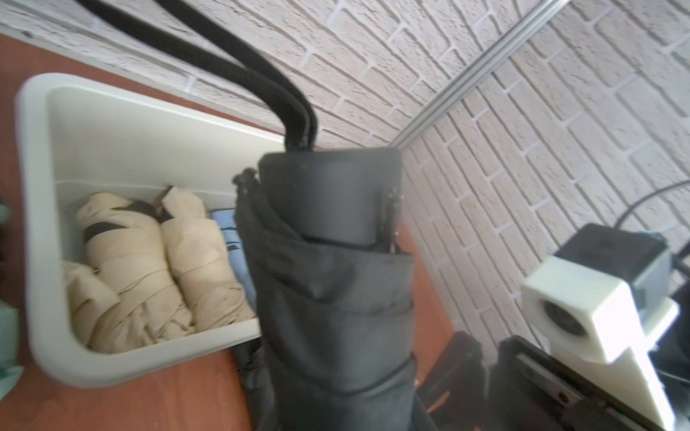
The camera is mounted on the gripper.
Query: Tell me if pixel (214, 13) is beyond 30 cm from the camera. Reply YES or NO.
Result: YES
Query: Tell me if pixel (178, 80) is beyond 100 cm from the camera. Reply YES or NO.
Result: NO
Query: Tell me if pixel (377, 113) is beyond 42 cm from the camera. Reply YES or NO.
Result: YES
Query: Tell me if pixel (424, 86) is beyond 100 cm from the camera. Reply YES or NO.
Result: NO
Query: Tell me if pixel (40, 314) is beyond 10 cm from the camera. Reply YES or NO.
Result: YES
Query: Tell me if pixel (468, 139) is beyond 100 cm from the camera. Reply YES or NO.
Result: NO
Query: Give me the depth of pixel (277, 4). In cm, please. Roughly is fine. Leave out the unit.
Result: 50
Query: Taking depth into account, what's the distance between pixel (214, 13) and pixel (40, 314)? In cm, please. Roughly is fine. Leave out the unit.
Result: 47
